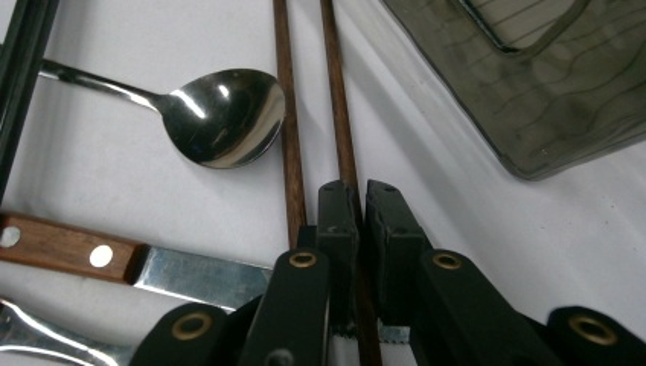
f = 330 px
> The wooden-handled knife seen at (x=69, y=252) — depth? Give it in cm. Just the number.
9.6
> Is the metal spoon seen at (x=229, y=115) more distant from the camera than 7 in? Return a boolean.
False
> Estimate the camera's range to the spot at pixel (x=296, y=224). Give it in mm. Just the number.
105
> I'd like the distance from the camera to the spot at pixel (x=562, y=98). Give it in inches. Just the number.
3.5
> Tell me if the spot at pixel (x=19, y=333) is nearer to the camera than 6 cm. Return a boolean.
False
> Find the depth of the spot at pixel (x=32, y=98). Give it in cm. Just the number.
11.9
